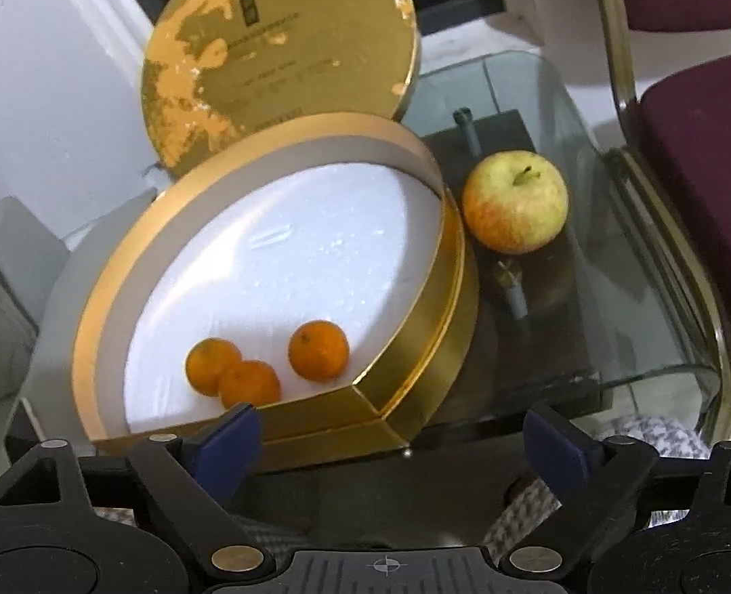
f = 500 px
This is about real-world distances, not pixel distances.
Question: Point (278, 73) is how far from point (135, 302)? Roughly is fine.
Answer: roughly 302 mm

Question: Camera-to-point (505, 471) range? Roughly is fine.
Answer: It's about 655 mm away.

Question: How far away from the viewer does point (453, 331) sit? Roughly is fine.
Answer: It's 327 mm away.

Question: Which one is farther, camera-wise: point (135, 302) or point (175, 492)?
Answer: I'd go with point (135, 302).

